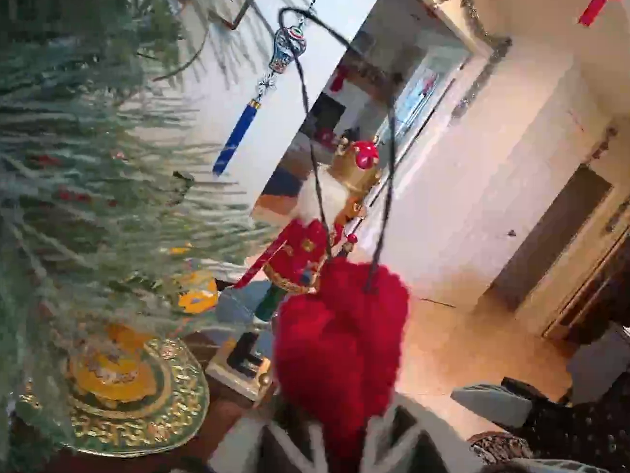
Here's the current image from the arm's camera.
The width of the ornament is 2.9 centimeters.
